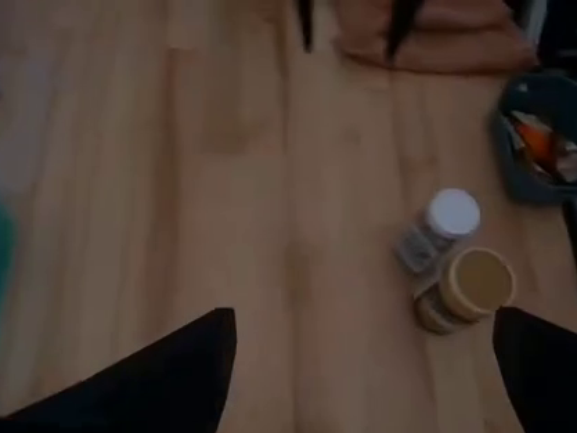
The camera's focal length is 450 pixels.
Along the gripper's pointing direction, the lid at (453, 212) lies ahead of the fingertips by 29 cm.
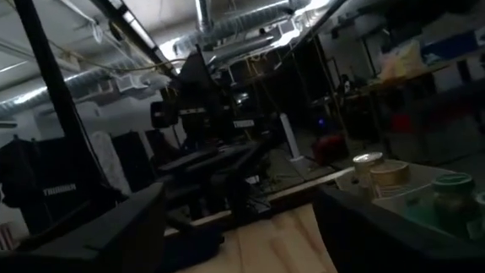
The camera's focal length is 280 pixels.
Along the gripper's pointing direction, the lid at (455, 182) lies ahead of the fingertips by 23 cm.
